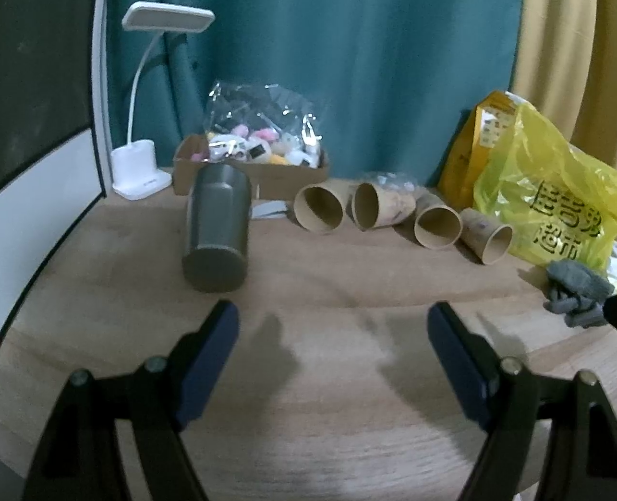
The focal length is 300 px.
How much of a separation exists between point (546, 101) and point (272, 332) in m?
0.754

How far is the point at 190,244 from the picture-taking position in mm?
274

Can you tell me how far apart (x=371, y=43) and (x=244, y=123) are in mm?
280

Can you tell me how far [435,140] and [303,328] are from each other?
475 millimetres

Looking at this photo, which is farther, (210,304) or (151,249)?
(151,249)

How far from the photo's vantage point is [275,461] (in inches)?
7.05

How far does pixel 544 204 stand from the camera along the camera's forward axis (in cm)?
39.1

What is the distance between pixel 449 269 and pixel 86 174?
23.25 inches

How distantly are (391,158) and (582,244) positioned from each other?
0.428 meters

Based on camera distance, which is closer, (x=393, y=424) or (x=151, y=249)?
(x=393, y=424)

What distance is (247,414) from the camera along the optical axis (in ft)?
0.684

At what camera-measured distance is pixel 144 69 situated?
1.233 feet

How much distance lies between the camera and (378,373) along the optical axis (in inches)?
9.93

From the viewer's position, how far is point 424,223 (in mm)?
450

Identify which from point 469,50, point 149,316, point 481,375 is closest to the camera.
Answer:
point 481,375

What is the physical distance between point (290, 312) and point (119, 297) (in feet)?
0.638

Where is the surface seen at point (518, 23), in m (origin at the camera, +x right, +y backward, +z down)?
(0.456, -0.375, -0.497)

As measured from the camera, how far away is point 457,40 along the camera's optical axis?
401 mm

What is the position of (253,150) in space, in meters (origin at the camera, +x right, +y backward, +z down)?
(-0.088, -0.437, -0.155)

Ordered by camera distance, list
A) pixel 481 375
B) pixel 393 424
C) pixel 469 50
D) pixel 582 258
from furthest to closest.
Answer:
pixel 469 50 > pixel 582 258 > pixel 393 424 > pixel 481 375

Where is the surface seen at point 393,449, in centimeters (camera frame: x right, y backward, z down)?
(6.4, -19.1, 16.2)

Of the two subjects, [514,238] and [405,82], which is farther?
[405,82]

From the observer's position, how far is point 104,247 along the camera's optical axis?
339mm
